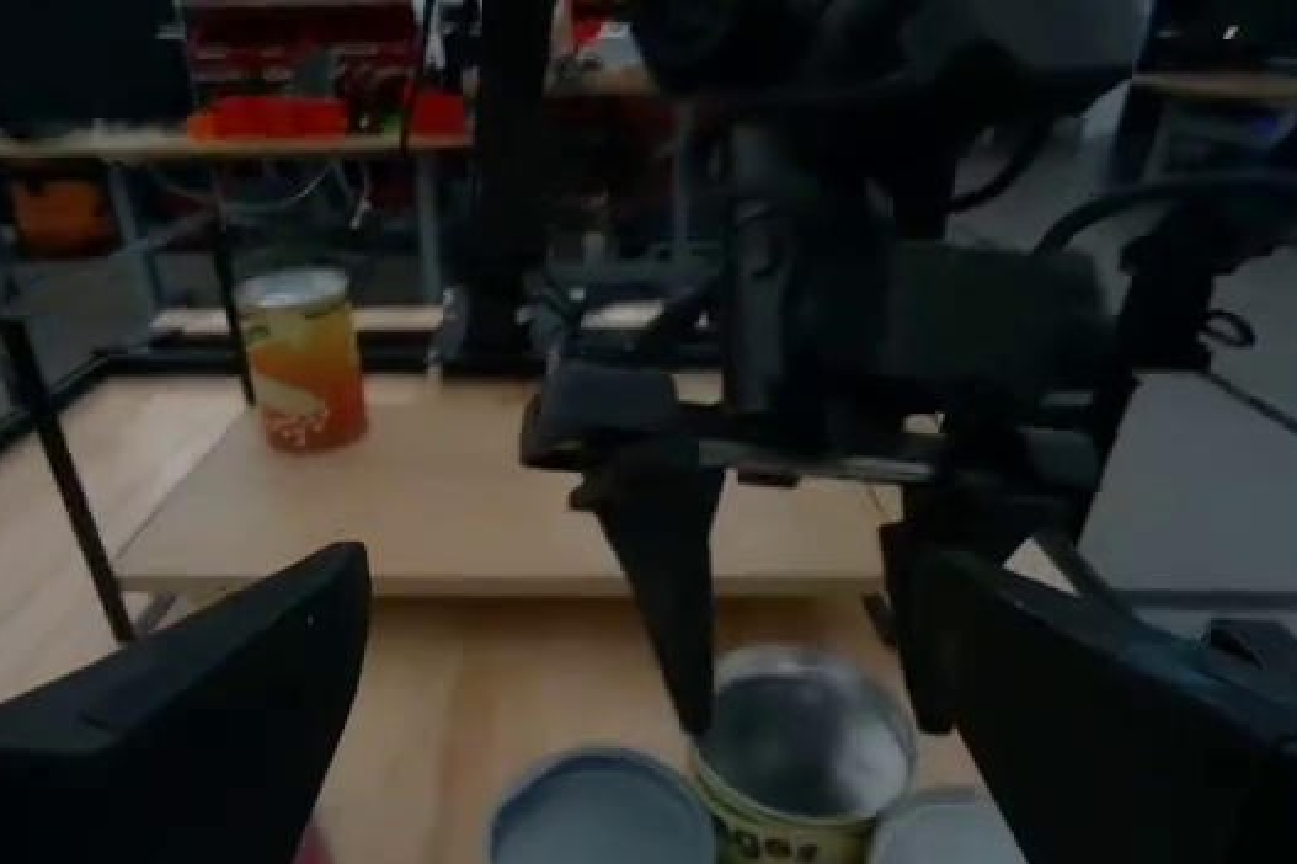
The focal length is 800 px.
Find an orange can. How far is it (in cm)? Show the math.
Position in the image: (294, 304)
Edges: (251, 368), (359, 352)
Apparent size = sqrt((359 - 251)**2 + (368 - 352)**2) = 109 px
Physical size ~ 6.2 cm
Distance = focal length * physical size / apparent size = 800 * 6.2 / 109 = 45.5 cm
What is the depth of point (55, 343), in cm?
303.7
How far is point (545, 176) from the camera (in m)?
0.61
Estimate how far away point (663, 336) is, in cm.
70.5
